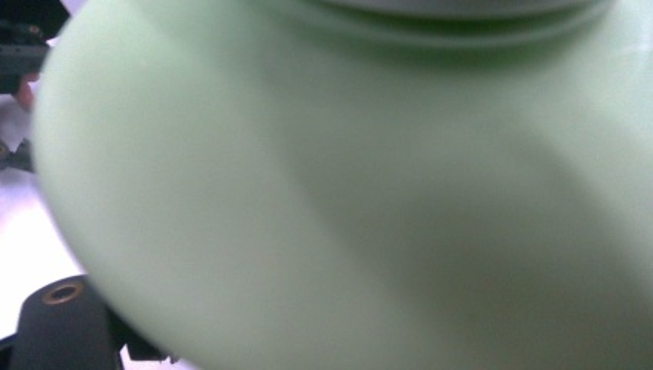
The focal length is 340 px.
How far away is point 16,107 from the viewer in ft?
0.91

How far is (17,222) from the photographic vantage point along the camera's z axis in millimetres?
235

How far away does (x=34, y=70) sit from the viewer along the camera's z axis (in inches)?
10.21

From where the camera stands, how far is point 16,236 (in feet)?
0.75

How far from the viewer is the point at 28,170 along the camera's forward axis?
227 millimetres

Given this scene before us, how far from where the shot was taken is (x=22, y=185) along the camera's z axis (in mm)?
251

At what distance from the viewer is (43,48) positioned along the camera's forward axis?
10.37 inches

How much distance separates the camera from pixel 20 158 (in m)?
0.22

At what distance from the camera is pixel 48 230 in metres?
0.23
